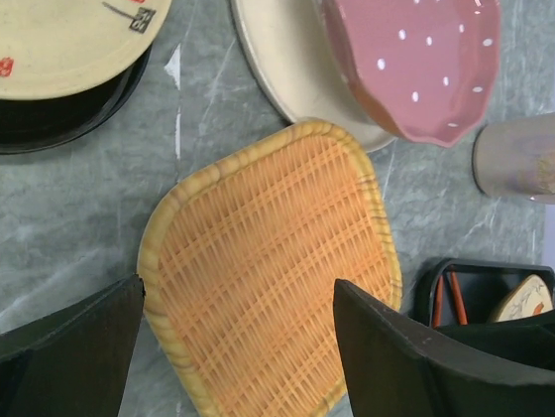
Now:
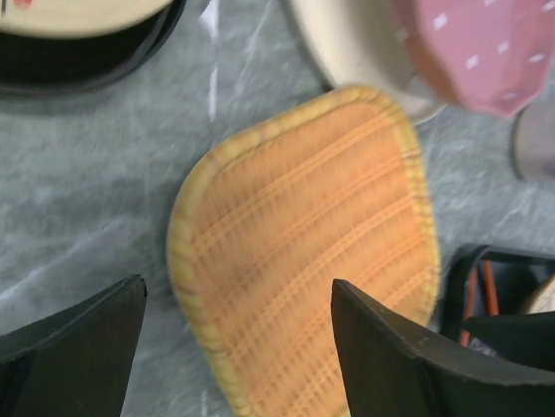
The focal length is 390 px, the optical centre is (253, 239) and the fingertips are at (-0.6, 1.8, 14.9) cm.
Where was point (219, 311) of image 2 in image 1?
[187, 330]
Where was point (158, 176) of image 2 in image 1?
[129, 210]
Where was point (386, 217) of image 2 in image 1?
[346, 238]
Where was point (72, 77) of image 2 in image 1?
[47, 134]
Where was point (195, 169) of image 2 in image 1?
[161, 204]
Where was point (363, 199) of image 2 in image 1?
[323, 221]
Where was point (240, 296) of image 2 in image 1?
[207, 315]
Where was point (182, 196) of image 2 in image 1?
[149, 228]
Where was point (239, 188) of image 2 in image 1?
[203, 218]
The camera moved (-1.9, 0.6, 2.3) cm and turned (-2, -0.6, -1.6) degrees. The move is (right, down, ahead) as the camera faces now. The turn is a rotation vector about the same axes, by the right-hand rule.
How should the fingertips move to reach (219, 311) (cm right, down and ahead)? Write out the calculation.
Same point in image 1: (187, 330)
Lens distortion: small
Without the rotation = (187, 330) rotated by (2, 0.6, 1.6) degrees = (189, 314)
Shift in x = 189 - 219 = -30 px
Pixels from centre = 189 - 253 = -64 px
Depth = (focal length × move right - pixels from centre × move ahead) / shift = (390 × (-1.9) - (-64) × 2.3) / (-30) = (-741 - (-147.2)) / (-30) = -593.8 / (-30) = 19.8 cm
Right of the camera = (x - centre x) × depth / focal length = (219 - 253) × 19.8 / 390 = -1.7 cm
Down from the camera = (y - centre y) × depth / focal length = (311 - 239) × 19.8 / 390 = 3.7 cm
From the fingertips = (right, down, depth) - fingertips = (-1.7, 3.7, 19.8) - (-0.6, 1.8, 14.9) = (-1.1, 1.9, 4.9) cm
Between the fingers? no
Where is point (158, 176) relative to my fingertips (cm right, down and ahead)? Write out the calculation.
Same point in image 1: (129, 210)
Lens distortion: small
Without the rotation = (129, 210) rotated by (2, 0.6, 1.6) degrees = (134, 193)
Shift in x = 134 - 158 = -24 px
Pixels from centre = 134 - 253 = -119 px
Depth = (focal length × move right - pixels from centre × move ahead) / shift = (390 × (-1.9) - (-119) × 2.3) / (-24) = (-741 - (-273.7)) / (-24) = -467.3 / (-24) = 19.5 cm
Right of the camera = (x - centre x) × depth / focal length = (158 - 253) × 19.5 / 390 = -4.8 cm
Down from the camera = (y - centre y) × depth / focal length = (176 - 239) × 19.5 / 390 = -3.1 cm
From the fingertips = (right, down, depth) - fingertips = (-4.8, -3.1, 19.5) - (-0.6, 1.8, 14.9) = (-4.2, -4.9, 4.6) cm
Between the fingers? no
